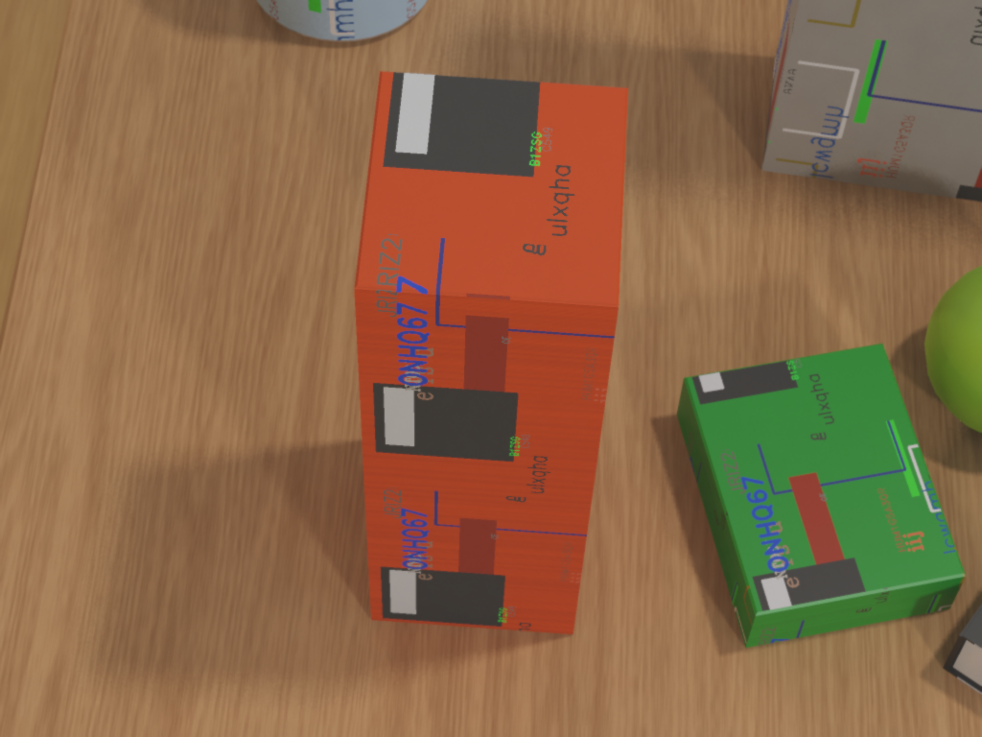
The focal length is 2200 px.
Please give distance of the box near (485, 343) from point (686, 435). -> 19.9 centimetres
From the camera's point of view, is the box near (485, 343) more than 30 centimetres away? (Y/N) -> Y
How far away does point (890, 113) sit from the point where this was shot? -> 77.6 centimetres
If you measured straight from point (690, 412) to point (369, 30) with a ruler, what would you get? -> 20.6 centimetres
What is the depth value of point (686, 435)? -> 75.1 centimetres
depth of point (887, 542) -> 70.8 centimetres
